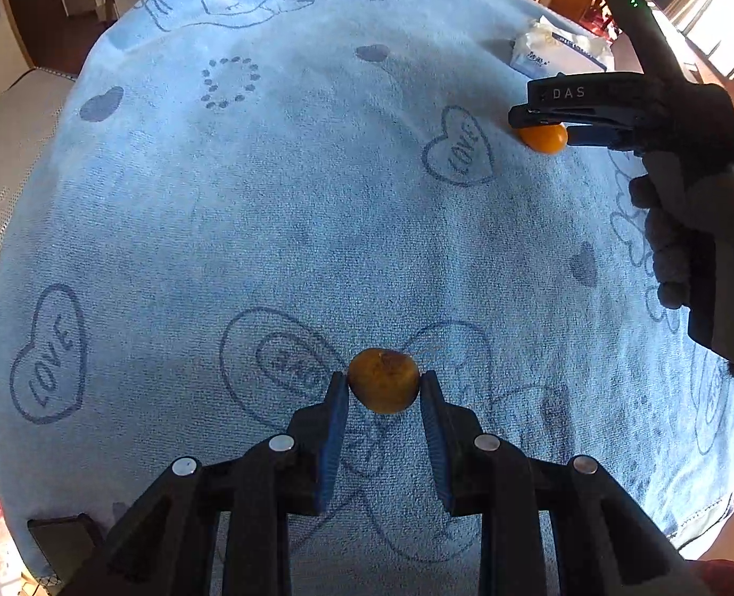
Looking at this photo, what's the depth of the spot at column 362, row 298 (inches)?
7.0 inches
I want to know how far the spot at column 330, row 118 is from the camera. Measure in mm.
204 millimetres
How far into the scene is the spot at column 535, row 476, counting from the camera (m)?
0.066 metres
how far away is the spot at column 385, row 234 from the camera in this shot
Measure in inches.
7.4 inches
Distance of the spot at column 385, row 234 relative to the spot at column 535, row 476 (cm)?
15.1 centimetres
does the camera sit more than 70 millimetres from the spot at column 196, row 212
Yep
